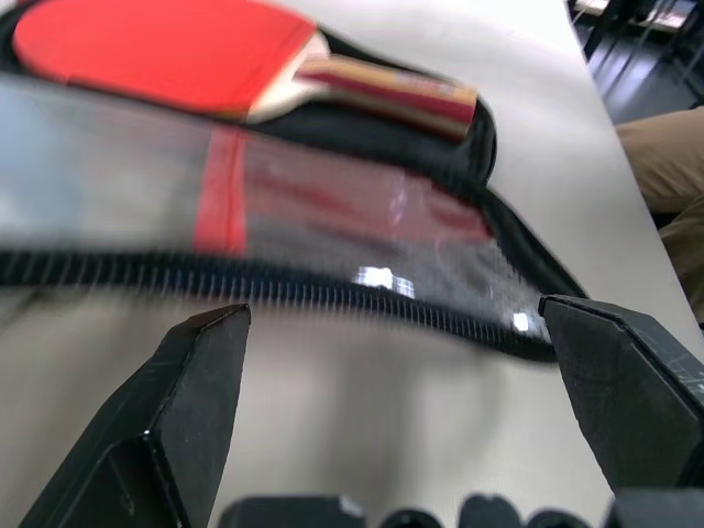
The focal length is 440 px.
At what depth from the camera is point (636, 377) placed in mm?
70

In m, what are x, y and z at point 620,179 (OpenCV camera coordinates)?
(0.150, -0.049, 0.240)

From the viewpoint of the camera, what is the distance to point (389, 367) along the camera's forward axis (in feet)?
0.460

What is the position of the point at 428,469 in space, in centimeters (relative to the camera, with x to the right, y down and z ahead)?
(2.1, 5.9, 12.4)

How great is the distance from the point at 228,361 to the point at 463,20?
0.372 m

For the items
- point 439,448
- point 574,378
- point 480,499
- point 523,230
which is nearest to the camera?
point 480,499

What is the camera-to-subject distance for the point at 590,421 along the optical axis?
84mm

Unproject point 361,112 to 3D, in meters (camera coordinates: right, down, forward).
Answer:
(0.004, -0.083, 0.230)

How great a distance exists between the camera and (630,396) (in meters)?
0.071

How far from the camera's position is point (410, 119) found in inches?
8.93

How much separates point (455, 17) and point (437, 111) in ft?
0.634

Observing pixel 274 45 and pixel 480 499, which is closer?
pixel 480 499

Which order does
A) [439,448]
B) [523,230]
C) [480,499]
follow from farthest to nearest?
[523,230], [439,448], [480,499]

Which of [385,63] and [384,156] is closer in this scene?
[384,156]

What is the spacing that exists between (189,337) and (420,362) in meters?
0.086

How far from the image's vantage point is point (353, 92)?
0.227m

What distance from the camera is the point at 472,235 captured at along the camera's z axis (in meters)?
0.175

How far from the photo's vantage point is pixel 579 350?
0.290ft

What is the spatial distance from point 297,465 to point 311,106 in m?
0.177

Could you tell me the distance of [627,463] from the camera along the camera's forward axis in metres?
0.073

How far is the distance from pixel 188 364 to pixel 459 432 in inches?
3.65

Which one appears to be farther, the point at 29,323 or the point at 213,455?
the point at 29,323
